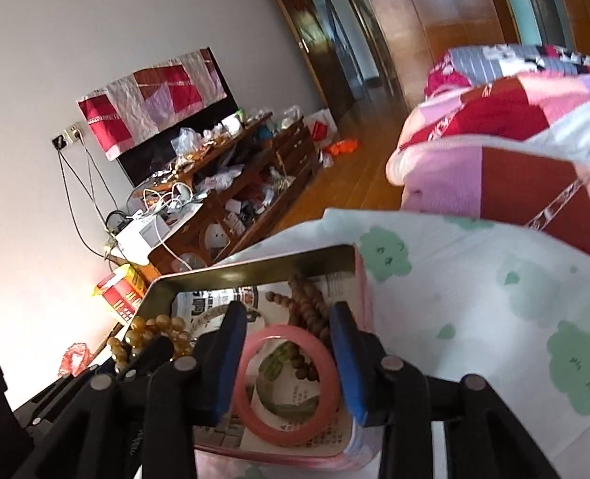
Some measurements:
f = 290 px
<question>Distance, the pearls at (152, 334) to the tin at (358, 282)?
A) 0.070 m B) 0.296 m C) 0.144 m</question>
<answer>C) 0.144 m</answer>
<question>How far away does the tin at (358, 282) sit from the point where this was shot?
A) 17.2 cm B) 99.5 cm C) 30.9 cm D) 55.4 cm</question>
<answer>A) 17.2 cm</answer>
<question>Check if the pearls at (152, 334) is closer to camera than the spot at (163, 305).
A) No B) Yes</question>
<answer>B) Yes</answer>
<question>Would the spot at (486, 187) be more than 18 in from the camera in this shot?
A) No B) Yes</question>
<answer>A) No</answer>
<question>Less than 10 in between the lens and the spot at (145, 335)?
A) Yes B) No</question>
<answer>A) Yes</answer>
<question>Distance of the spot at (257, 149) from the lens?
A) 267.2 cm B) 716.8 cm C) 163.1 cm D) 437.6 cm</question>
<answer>C) 163.1 cm</answer>
